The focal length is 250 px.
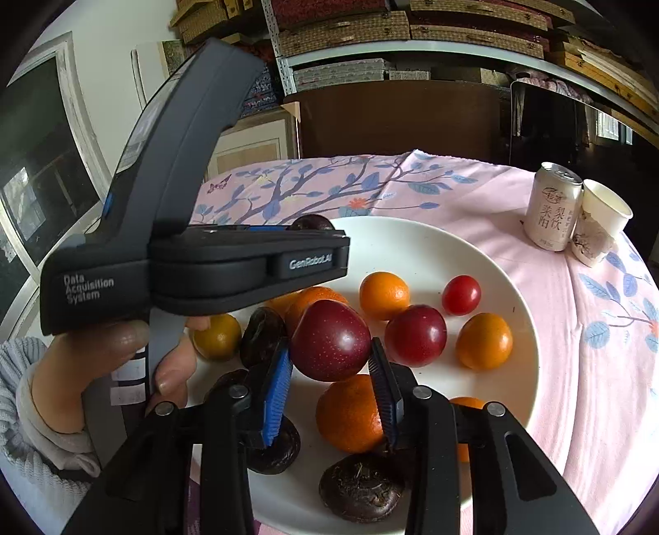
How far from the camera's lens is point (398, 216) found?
290 millimetres

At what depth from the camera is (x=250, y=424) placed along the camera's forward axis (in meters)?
0.07

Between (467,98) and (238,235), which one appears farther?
(467,98)

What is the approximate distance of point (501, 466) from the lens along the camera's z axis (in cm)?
4.1

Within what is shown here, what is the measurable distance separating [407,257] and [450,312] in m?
0.07

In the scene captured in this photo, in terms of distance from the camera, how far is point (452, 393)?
13.7 centimetres

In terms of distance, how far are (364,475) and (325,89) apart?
1152mm

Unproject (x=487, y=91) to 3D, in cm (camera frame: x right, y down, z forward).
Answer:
(56.3, -68.5, 58.8)

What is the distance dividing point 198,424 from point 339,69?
1.17 metres

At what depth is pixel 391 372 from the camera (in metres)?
0.09

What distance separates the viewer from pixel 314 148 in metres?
1.00

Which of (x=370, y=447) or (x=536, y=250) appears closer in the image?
(x=370, y=447)

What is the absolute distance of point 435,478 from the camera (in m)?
0.04

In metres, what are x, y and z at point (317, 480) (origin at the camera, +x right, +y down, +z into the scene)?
(-0.008, 0.115, 0.113)

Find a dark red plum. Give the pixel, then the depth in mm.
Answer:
(330,340), 104 mm

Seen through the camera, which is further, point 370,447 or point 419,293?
point 419,293

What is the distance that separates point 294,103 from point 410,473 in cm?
115.8

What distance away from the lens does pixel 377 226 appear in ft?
0.78
